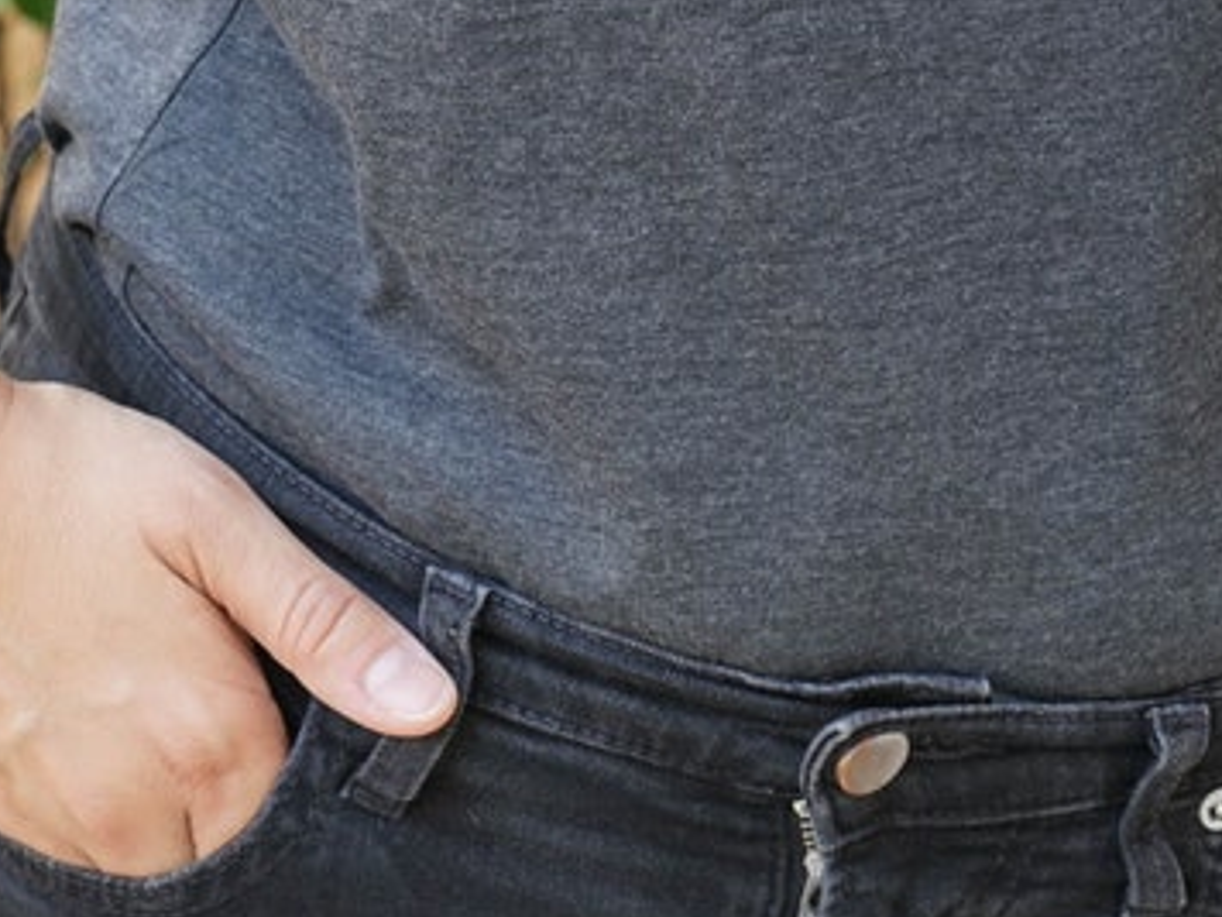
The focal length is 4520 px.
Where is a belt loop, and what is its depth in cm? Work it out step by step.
Location: (458, 661)
Endpoints: (382, 815), (468, 578)
Size in pixels = sqrt((468 - 382)**2 + (815 - 578)**2) = 252 px
Real size ~ 5.4 cm
Depth = focal length * real size / size in pixels = 4520 * 5.4 / 252 = 96.9 cm
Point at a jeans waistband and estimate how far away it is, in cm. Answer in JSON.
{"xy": [746, 698], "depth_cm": 94.9}
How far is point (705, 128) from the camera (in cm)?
91.3
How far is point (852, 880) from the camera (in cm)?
95.3
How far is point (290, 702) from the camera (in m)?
1.011
